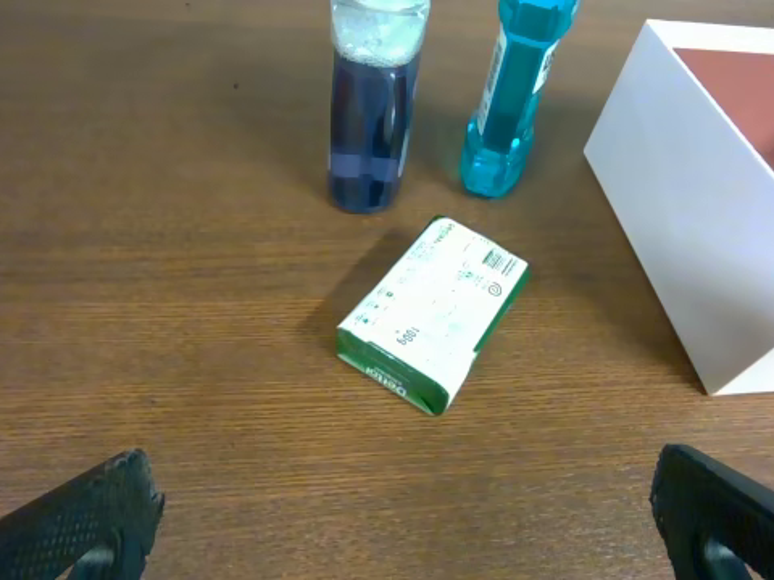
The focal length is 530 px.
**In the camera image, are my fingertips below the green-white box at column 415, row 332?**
Yes.

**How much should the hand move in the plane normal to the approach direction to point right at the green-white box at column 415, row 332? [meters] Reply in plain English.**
To line the gripper up with the green-white box at column 415, row 332 in its own frame, it should move 0.002 meters right and 0.043 meters down.

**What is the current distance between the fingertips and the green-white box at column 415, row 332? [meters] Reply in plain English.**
Measured from the fingertips, the green-white box at column 415, row 332 is 0.131 meters away.

